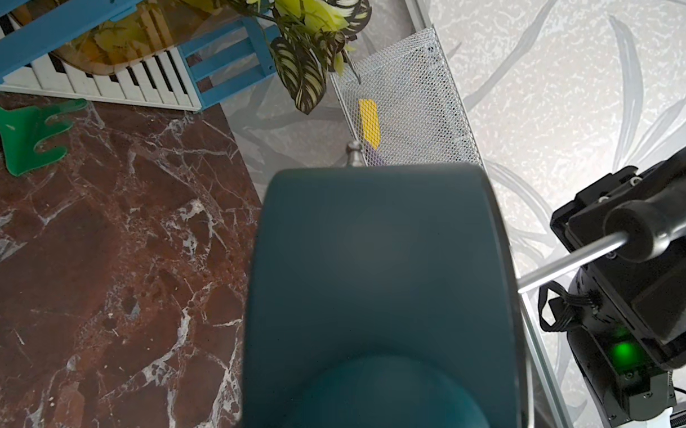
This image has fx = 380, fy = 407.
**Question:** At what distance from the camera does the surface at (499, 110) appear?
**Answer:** 65.5 centimetres.

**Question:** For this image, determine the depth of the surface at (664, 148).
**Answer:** 60.1 centimetres.

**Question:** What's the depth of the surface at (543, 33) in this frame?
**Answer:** 61.8 centimetres.

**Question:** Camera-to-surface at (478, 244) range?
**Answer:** 7.3 centimetres.

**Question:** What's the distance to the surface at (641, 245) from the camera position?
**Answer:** 12.6 centimetres.

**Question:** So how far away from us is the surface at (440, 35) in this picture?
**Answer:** 65.7 centimetres.

